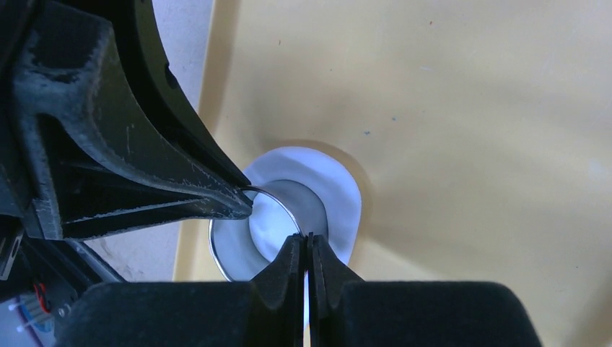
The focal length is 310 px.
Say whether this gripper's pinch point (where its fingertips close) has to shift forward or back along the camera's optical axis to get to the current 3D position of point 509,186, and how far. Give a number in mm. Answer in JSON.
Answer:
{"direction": "back", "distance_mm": 18}

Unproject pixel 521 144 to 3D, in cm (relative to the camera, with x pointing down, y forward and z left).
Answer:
(-1.3, 12.5, -8.5)

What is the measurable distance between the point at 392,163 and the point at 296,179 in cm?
5.1

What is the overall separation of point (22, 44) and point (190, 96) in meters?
0.16

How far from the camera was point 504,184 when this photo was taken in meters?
0.13

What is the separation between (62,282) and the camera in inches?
12.56

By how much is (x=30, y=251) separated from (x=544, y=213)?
449 mm

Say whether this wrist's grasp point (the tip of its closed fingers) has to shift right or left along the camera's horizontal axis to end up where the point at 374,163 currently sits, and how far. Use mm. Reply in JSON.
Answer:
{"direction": "right", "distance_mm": 33}

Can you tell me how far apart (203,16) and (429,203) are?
165mm

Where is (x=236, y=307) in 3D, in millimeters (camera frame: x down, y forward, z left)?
(13, 32, 8)

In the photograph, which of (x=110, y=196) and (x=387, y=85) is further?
(x=387, y=85)

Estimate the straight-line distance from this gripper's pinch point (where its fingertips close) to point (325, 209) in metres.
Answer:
0.02

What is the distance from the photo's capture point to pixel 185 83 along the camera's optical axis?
0.664 feet

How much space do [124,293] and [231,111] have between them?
0.544 feet

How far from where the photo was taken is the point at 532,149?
0.12 m

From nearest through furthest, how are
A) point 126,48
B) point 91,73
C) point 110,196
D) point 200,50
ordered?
point 91,73, point 126,48, point 110,196, point 200,50

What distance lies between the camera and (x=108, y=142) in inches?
2.56

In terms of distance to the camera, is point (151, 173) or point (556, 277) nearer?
point (151, 173)

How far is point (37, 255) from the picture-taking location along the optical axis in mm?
328

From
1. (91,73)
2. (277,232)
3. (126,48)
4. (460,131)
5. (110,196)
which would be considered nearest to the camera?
(91,73)

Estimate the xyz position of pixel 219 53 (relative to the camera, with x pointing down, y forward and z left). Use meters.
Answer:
(-0.073, 0.183, 0.054)

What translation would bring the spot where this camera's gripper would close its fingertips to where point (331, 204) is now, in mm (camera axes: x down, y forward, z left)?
(-12, 15, -12)

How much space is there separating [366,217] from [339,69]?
0.07 metres

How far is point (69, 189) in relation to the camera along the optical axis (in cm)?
10.3

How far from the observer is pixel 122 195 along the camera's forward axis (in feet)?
0.37

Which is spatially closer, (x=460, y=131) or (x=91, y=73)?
(x=91, y=73)

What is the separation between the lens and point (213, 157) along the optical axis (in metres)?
0.13
